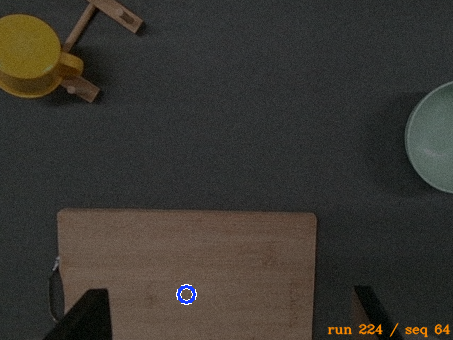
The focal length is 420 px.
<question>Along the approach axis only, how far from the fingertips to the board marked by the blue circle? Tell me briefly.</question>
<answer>364 mm.</answer>
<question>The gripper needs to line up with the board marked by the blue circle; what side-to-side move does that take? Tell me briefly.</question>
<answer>Probably 85 mm left.</answer>
